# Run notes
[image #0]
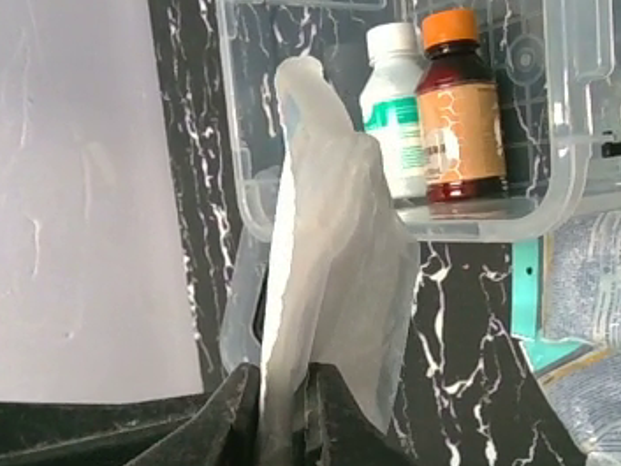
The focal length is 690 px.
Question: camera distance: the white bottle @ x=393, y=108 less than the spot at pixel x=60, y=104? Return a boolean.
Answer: true

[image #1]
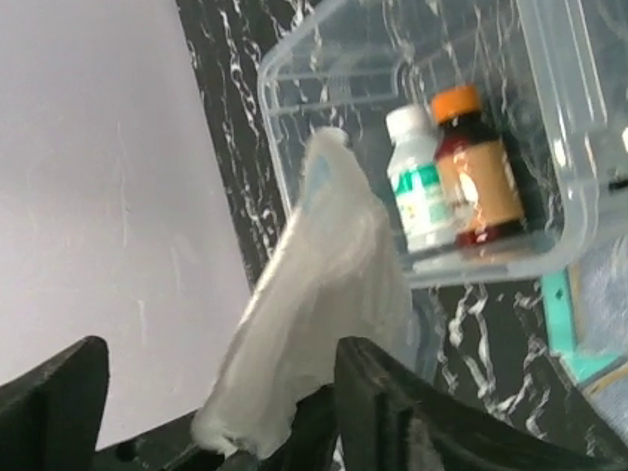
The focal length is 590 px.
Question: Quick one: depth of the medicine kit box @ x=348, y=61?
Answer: I'd say 43.1 centimeters.

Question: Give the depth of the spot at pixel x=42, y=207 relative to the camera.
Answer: Roughly 69.0 centimeters from the viewpoint.

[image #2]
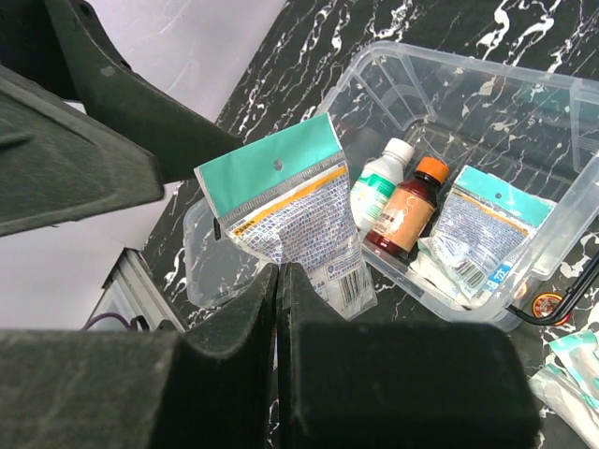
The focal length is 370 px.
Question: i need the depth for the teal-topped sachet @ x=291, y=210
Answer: About 15.4 centimeters.

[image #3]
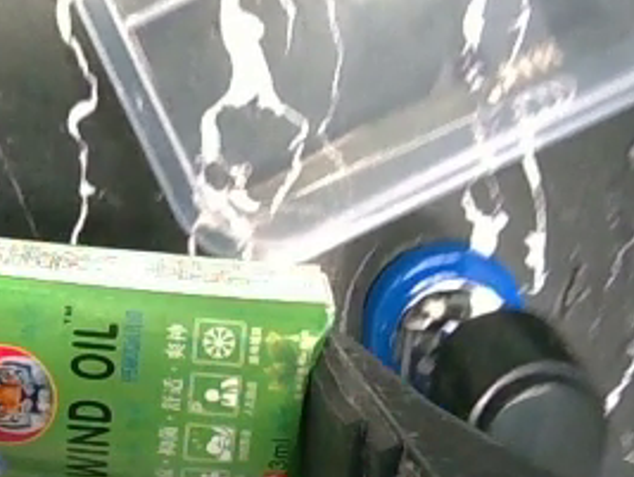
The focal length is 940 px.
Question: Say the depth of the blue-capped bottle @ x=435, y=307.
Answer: Maybe 21.7 centimeters.

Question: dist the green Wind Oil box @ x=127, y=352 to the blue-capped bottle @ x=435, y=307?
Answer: 10.5 centimeters or so.

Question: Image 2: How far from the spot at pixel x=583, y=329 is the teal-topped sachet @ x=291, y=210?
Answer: 25.8 centimeters or so.

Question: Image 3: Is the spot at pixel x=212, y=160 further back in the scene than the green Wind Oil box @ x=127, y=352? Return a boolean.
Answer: true

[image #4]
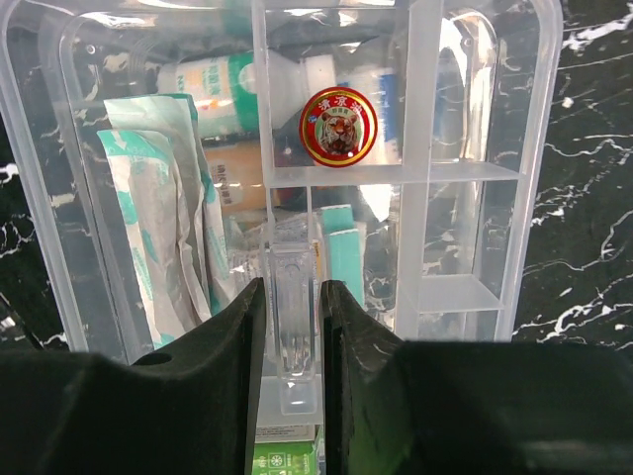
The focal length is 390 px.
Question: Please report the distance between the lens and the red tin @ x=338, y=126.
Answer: 12.9 centimeters, roughly.

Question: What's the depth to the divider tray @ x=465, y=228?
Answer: I'd estimate 28.7 centimeters.

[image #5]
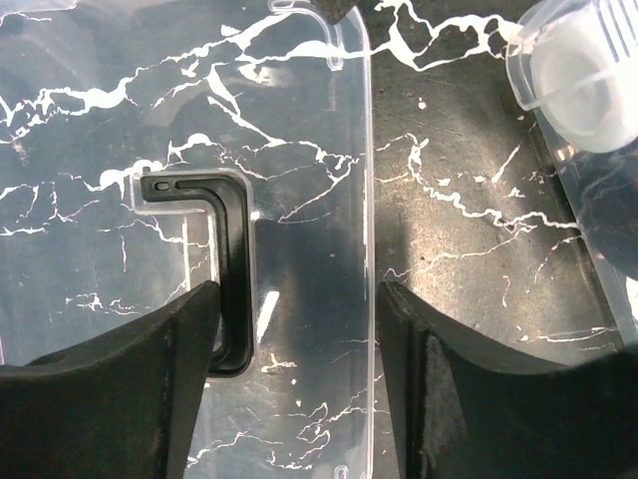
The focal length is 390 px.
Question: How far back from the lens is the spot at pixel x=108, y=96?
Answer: I'd estimate 16.3 centimeters.

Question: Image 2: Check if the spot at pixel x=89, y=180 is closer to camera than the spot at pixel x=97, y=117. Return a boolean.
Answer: true

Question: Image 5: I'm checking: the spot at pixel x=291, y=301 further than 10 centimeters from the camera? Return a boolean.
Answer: true

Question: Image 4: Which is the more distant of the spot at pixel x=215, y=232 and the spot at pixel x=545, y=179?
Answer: the spot at pixel x=545, y=179

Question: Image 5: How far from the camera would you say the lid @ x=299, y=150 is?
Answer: Close to 16.1 centimeters.

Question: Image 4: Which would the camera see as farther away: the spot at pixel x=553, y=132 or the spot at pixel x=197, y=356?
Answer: The spot at pixel x=553, y=132 is further.

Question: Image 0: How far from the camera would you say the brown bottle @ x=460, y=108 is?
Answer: The camera is 36.1 centimeters from the brown bottle @ x=460, y=108.

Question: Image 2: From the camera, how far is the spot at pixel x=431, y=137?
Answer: The camera is 39.8 centimeters from the spot at pixel x=431, y=137.

